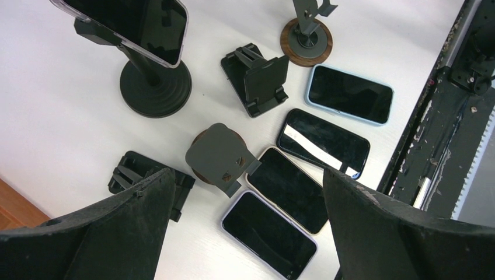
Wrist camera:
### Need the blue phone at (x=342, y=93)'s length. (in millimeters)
close to 148 millimeters

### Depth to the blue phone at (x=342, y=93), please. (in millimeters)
Depth: 433 millimeters.

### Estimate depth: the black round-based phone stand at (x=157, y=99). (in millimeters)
Its depth is about 396 millimeters.

